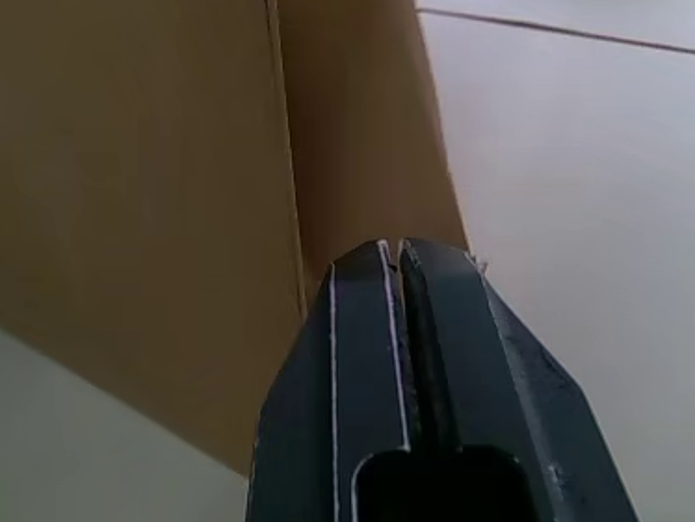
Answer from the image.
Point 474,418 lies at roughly 6 cm from the camera.
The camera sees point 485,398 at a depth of 7 cm.
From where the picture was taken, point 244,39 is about 12 cm away.
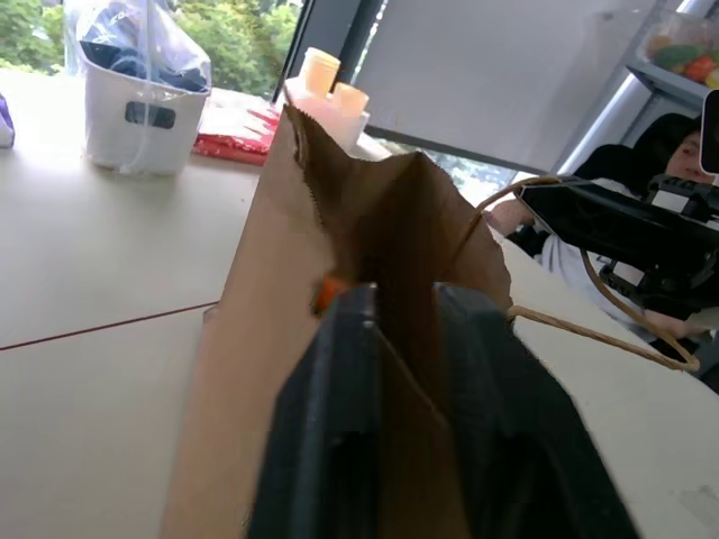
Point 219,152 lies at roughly 49 cm from the camera.
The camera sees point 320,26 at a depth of 101 cm.
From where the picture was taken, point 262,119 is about 61 cm away.
